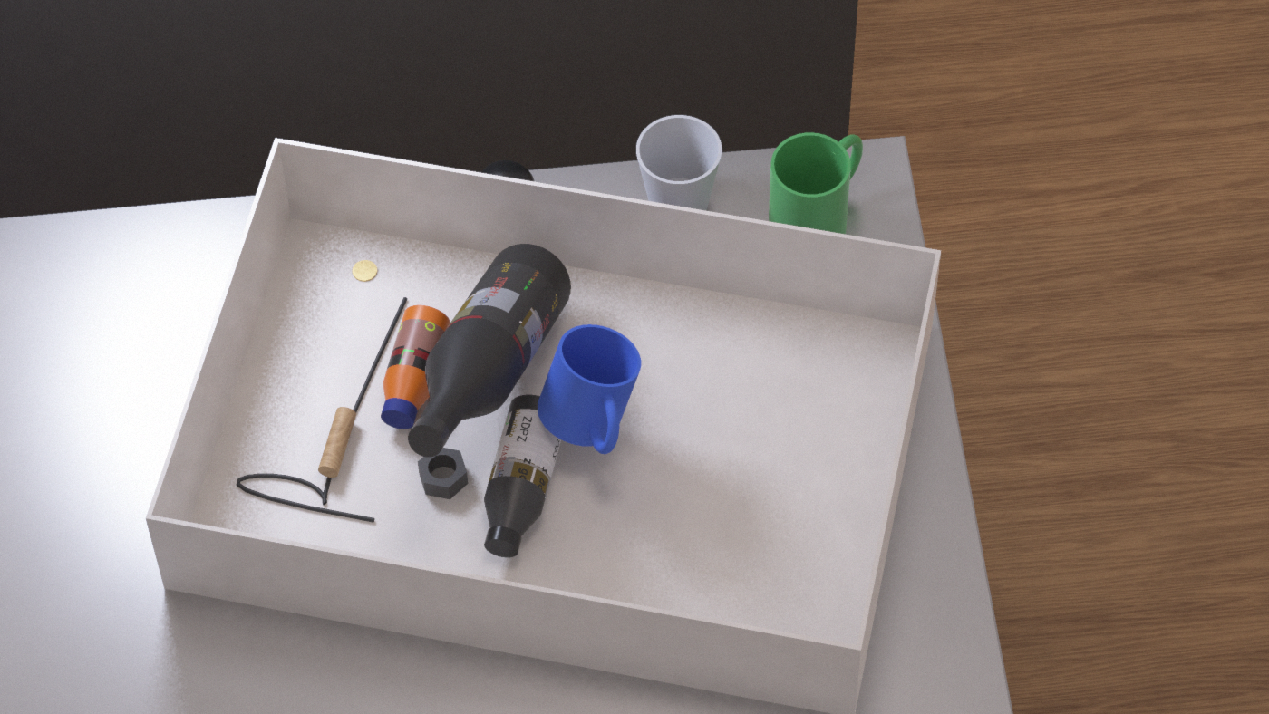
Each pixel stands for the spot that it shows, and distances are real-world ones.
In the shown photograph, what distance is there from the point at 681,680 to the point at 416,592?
0.771 ft

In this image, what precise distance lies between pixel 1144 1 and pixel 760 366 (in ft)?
4.108

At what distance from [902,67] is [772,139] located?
0.402 m

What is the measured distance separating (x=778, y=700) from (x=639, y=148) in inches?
21.14

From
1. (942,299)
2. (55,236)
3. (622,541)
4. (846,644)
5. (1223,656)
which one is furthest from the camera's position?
(942,299)

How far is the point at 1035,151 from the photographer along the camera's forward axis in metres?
3.870

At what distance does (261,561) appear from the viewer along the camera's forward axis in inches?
107.86

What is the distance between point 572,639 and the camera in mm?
2737

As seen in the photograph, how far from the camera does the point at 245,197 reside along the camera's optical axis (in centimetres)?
304.4

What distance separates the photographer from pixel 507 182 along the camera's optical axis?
2905 millimetres

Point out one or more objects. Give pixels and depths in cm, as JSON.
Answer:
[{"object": "cup", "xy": [679, 160], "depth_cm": 303.0}]

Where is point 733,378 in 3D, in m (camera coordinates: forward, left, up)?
(2.927, -0.088, -0.019)

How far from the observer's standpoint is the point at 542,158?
11.735 feet

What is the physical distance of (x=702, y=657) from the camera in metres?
2.714

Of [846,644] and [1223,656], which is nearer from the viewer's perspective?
[846,644]

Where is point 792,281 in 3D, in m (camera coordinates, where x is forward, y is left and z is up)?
(2.939, -0.141, 0.068)

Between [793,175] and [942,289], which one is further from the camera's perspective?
[942,289]

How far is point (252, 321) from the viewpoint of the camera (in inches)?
116.09
